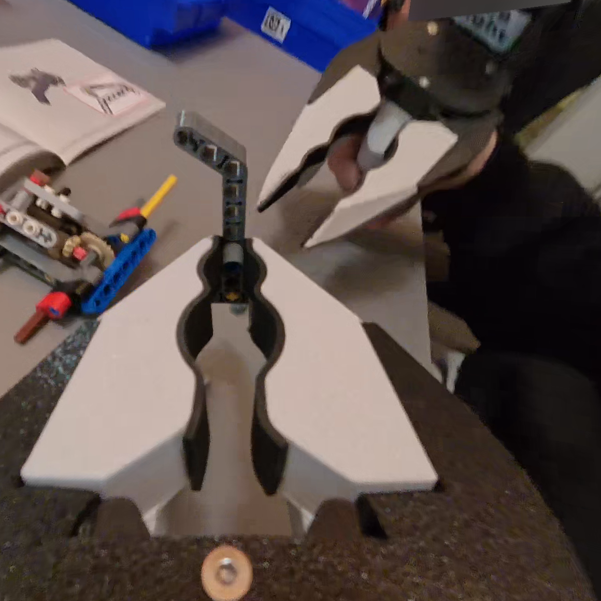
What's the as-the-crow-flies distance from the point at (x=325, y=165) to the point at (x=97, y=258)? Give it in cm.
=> 27.0 cm
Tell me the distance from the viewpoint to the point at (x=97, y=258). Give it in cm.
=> 19.1 cm
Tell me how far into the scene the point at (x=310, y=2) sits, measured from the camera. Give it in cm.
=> 61.0 cm
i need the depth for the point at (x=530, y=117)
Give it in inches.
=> 40.7 in
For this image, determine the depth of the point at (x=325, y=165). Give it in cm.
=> 40.6 cm
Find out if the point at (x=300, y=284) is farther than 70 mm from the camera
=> yes
